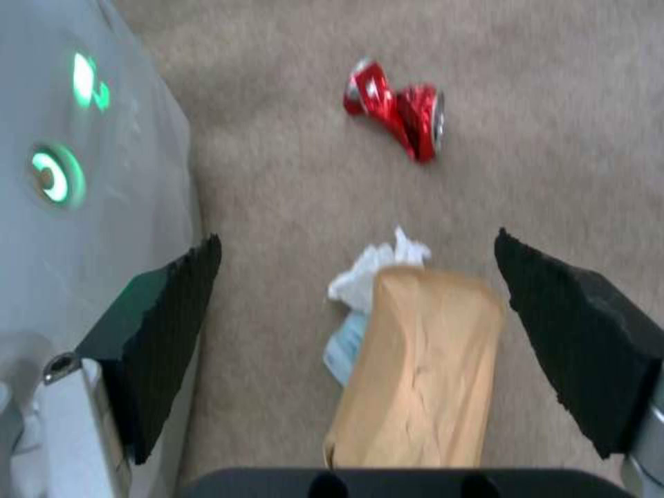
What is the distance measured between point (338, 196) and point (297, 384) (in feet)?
0.520

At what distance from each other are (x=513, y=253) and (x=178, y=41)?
1.902ft

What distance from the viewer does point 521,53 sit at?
1.375 ft

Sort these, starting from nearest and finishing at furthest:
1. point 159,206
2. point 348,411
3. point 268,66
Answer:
1. point 348,411
2. point 159,206
3. point 268,66

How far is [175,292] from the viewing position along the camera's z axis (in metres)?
0.091

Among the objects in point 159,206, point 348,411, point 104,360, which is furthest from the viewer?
point 159,206

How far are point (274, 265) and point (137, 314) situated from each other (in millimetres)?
280

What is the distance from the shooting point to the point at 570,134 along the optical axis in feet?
1.208

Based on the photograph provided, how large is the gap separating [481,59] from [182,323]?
44.9cm

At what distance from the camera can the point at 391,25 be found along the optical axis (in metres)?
0.474

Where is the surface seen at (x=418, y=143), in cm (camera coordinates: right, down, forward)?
(9.4, -8.7, 36.7)

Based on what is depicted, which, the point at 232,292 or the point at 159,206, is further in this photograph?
the point at 232,292

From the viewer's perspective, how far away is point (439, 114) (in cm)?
36.0

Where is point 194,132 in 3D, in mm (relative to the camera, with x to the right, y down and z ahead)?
(-191, -122, 468)

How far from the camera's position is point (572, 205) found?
0.339 metres

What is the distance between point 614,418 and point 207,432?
11.81 inches

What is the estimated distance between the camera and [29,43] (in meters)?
0.187

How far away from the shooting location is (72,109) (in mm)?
204

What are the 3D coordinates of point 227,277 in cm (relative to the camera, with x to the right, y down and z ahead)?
(-11.5, 2.3, 36.9)

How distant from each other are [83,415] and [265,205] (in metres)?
0.341

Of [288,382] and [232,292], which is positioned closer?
[288,382]

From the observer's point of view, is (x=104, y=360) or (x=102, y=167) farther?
(x=102, y=167)

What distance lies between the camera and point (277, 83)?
1.517 feet
